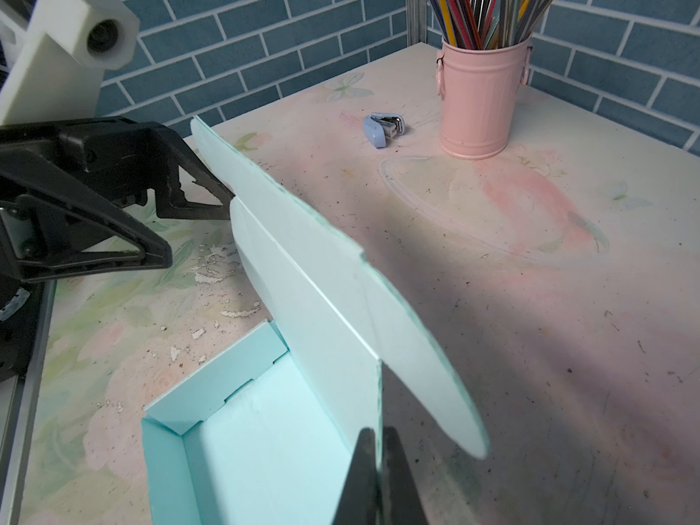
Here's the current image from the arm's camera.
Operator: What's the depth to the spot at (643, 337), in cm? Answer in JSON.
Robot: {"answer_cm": 21.3}
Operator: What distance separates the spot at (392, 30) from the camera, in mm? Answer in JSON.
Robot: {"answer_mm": 685}
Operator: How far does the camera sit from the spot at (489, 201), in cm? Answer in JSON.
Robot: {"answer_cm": 33.2}
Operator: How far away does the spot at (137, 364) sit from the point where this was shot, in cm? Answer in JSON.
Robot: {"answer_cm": 29.3}
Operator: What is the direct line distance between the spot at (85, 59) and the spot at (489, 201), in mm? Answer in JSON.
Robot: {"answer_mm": 341}
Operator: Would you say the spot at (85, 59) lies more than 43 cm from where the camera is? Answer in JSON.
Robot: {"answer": false}
